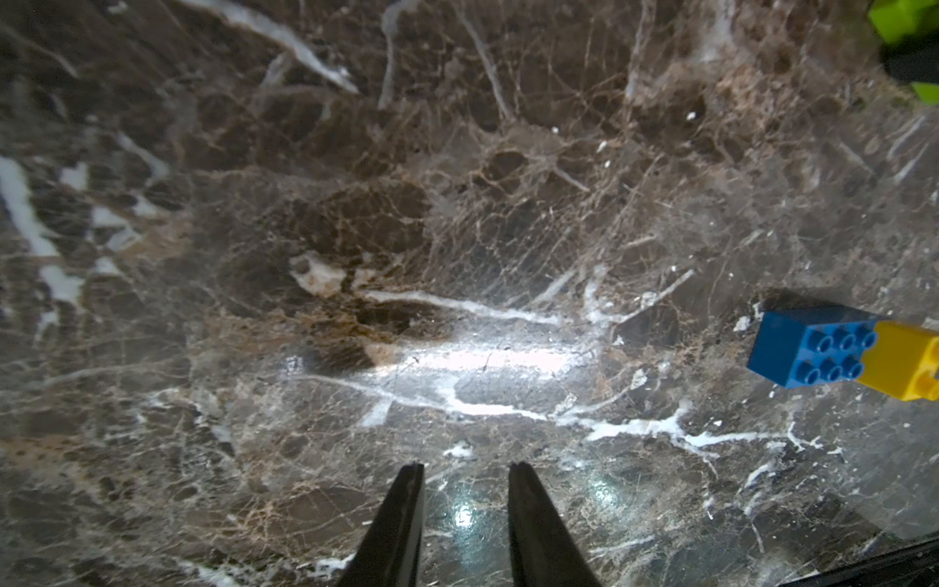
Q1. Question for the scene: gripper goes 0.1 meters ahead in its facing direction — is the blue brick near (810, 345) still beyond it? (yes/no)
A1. no

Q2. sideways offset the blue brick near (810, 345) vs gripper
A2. 0.166 meters to the right

